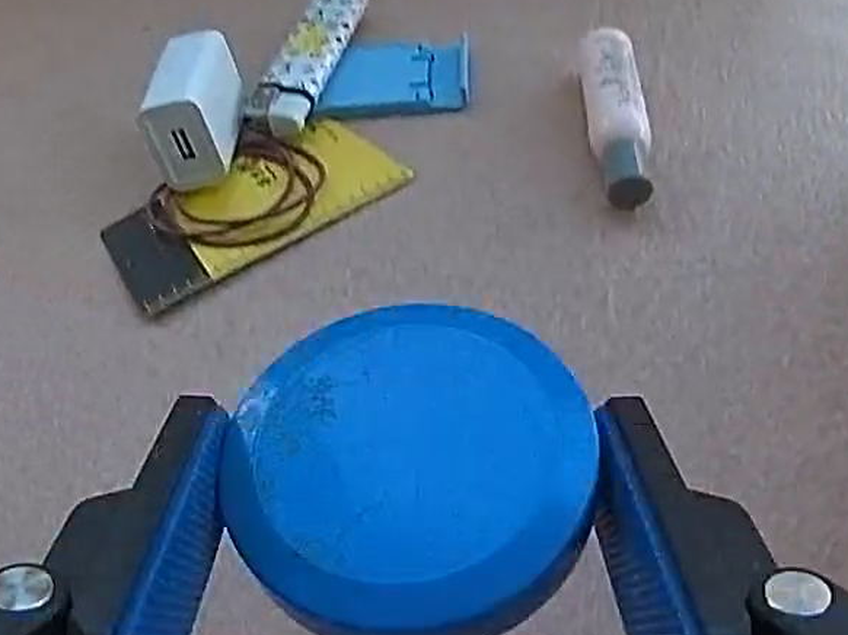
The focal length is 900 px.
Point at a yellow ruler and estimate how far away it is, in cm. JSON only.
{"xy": [335, 195], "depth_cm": 29.6}
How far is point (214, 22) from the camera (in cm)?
38.3
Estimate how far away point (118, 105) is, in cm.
34.9
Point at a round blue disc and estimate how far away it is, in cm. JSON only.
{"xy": [408, 478], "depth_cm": 10.3}
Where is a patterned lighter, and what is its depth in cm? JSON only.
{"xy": [316, 38], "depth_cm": 33.5}
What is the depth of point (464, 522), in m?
0.10
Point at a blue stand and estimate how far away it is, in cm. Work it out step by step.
Pixel: (401, 75)
Opposite edges: (325, 83), (472, 74)
Size in the image = √((472 − 325)² + (83 − 74)²) = 147 px
Real size ≈ 5.4 cm
Depth = focal length × real size / size in the image = 900 × 5.4 / 147 = 33.1 cm
